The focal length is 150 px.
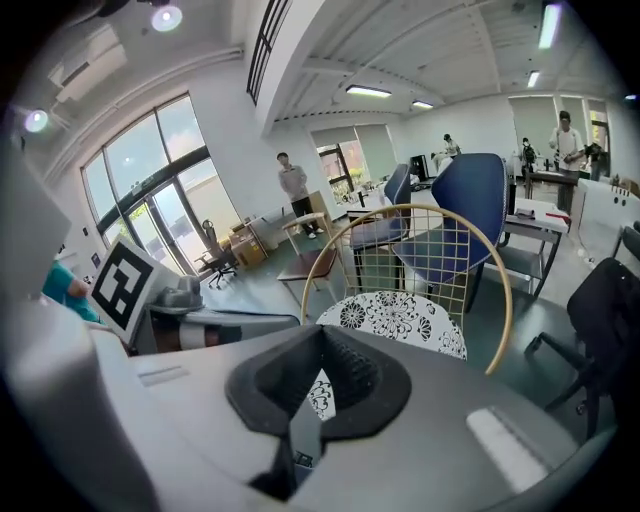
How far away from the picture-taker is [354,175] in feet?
13.561

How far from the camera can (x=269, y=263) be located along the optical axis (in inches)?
98.19

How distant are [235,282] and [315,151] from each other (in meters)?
3.369

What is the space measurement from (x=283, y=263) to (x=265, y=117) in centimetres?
259.5

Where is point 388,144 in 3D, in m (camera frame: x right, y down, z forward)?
(2.216, -3.671, 4.182)

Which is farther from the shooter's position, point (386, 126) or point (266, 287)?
point (386, 126)

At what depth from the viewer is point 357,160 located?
4.010 metres

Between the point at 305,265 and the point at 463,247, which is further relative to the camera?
the point at 305,265

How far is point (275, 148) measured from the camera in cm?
285.5

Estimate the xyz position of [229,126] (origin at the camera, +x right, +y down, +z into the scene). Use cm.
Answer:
(-195.6, -268.3, 231.2)

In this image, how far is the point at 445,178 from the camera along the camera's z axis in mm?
597

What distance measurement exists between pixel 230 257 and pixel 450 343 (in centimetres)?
329.1

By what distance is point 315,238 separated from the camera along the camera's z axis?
2700mm

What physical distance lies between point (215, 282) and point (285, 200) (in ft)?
7.514

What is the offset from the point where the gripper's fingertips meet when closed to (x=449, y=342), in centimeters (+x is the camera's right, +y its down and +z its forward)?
(29.0, 14.5, 14.1)

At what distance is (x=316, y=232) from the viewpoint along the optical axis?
9.260 ft

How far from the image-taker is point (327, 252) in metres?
1.053

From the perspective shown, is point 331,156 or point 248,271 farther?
point 331,156

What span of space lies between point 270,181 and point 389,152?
405.3 centimetres

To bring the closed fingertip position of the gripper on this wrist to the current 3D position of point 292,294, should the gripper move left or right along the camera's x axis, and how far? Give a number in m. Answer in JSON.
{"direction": "left", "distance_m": 0.210}

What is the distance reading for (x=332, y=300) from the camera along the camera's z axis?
1.219m

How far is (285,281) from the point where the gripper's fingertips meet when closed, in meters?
0.918

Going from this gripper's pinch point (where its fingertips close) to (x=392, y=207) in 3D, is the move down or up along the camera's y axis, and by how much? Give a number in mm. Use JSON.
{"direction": "up", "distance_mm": 185}

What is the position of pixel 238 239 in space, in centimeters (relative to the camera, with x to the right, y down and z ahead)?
(-164.6, -28.0, 273.3)

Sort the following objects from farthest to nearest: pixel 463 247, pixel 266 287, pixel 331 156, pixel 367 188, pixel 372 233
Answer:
pixel 367 188, pixel 331 156, pixel 266 287, pixel 372 233, pixel 463 247

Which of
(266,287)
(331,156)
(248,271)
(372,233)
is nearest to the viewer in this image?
(372,233)

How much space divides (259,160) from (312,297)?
3074 millimetres
